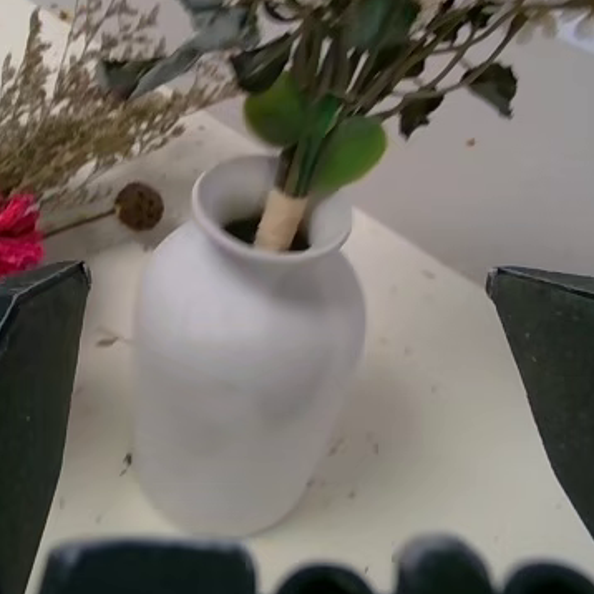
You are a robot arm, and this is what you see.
To grasp the round vase at (246, 350), what opening width is needed? Tell me briefly.
Answer: Something like 7.7 centimetres.
How far is the round vase at (246, 350) from me, looking through this camera? Tell me briefly.
Answer: I'd say 20.1 centimetres.
